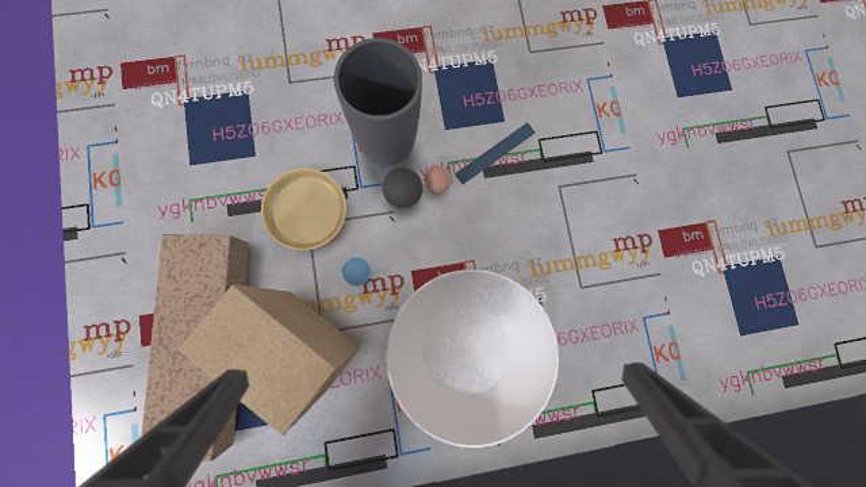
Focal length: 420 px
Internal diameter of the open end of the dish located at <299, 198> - 8.3 centimetres
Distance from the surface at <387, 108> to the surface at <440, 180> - 10.3 centimetres
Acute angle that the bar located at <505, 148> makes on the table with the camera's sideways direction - 37 deg
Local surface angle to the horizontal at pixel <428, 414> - 62 deg
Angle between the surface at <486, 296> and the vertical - 40 deg
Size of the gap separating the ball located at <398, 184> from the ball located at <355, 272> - 6.3 centimetres
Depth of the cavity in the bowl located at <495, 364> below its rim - 5.4 centimetres
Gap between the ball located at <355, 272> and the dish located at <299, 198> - 2.8 centimetres
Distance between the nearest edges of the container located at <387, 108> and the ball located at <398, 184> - 1.1 centimetres
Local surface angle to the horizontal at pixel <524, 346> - 50 deg
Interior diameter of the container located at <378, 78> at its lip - 6.5 centimetres
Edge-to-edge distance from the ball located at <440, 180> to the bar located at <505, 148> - 1.0 centimetres
